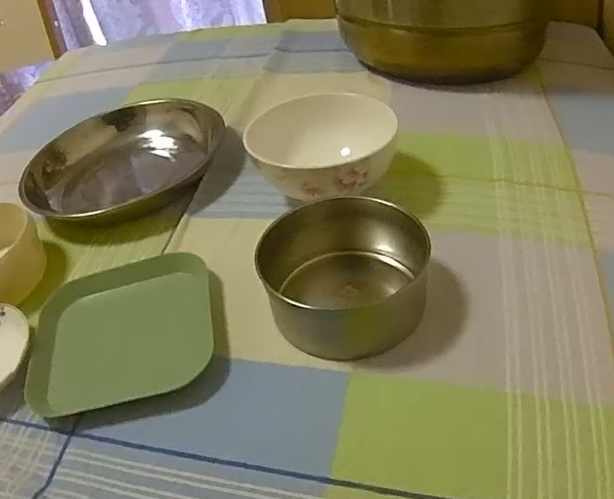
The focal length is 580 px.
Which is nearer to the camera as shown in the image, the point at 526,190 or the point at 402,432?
the point at 402,432

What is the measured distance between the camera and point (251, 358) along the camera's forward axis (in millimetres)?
382

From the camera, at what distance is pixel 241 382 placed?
0.367 meters

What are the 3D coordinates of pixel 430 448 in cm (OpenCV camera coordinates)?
(7.2, 10.9, 31.3)

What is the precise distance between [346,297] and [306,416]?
0.322ft

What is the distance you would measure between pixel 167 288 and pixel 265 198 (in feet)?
0.420

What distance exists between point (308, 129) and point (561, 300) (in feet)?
0.852

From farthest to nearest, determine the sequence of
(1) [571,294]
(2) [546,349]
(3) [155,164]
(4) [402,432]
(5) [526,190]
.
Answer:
(3) [155,164] > (5) [526,190] > (1) [571,294] > (2) [546,349] > (4) [402,432]

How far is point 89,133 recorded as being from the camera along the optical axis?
2.062 ft

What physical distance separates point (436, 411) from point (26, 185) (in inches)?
17.68

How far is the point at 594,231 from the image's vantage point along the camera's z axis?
437 mm

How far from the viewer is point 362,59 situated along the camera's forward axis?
2.264 feet

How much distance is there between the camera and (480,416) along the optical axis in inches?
12.81

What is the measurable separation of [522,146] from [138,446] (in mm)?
433

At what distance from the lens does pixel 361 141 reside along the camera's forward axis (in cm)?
49.8

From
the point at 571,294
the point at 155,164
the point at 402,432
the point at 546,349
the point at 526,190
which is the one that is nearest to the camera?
the point at 402,432

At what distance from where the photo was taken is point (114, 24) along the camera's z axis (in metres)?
1.845

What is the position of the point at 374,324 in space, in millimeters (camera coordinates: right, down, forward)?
(40, 44, 349)

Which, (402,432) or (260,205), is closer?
(402,432)

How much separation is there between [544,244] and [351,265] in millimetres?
152

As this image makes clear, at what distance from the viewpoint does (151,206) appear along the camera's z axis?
0.519 meters

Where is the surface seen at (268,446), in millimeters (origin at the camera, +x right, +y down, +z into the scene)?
(-22, 114, 328)

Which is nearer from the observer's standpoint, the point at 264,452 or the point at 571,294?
the point at 264,452
